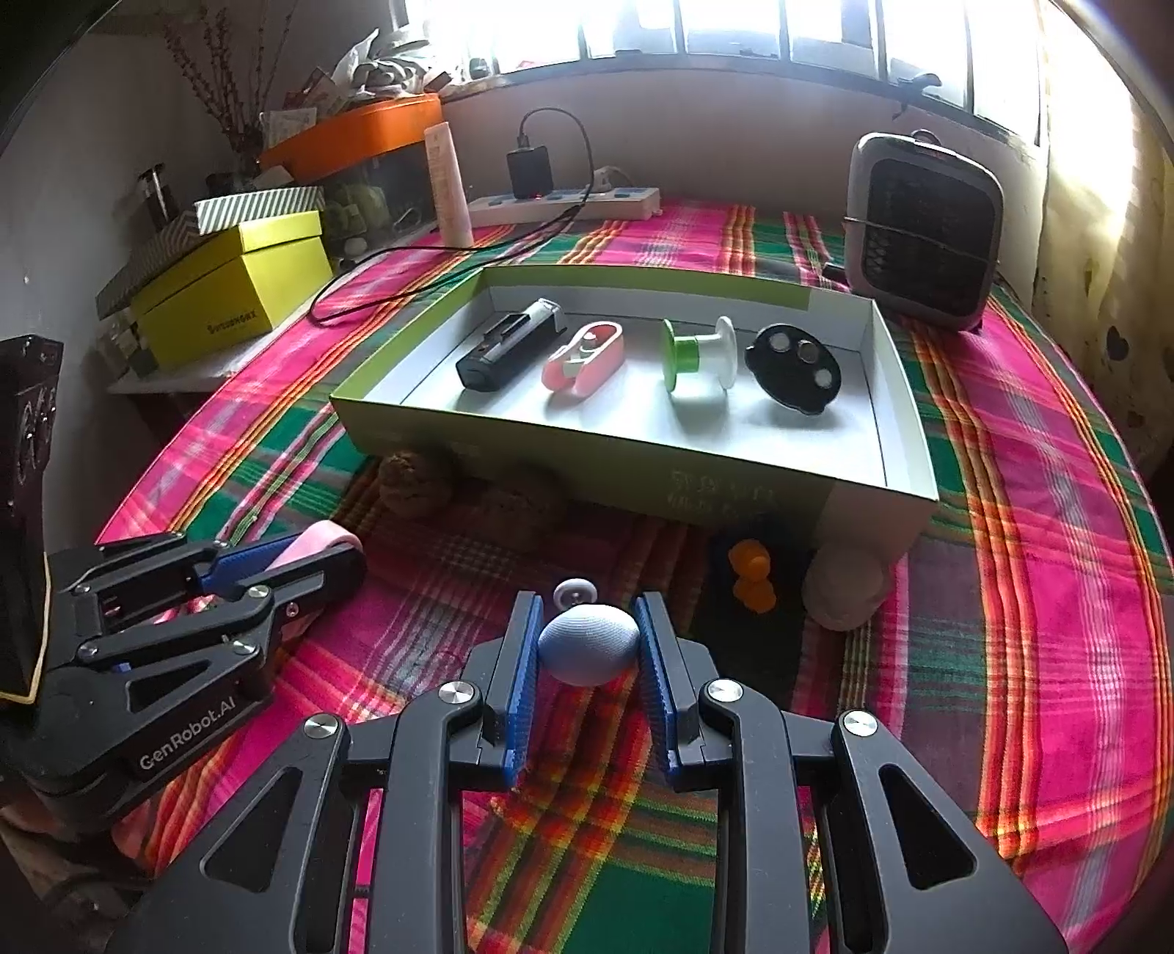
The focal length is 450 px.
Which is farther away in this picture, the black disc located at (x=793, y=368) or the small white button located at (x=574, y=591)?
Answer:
the black disc
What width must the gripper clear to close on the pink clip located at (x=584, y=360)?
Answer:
1.0 inches
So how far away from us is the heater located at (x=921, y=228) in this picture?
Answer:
7.7 inches
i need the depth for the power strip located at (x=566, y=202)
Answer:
16.9 inches
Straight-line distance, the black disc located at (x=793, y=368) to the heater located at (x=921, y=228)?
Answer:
6.9 inches
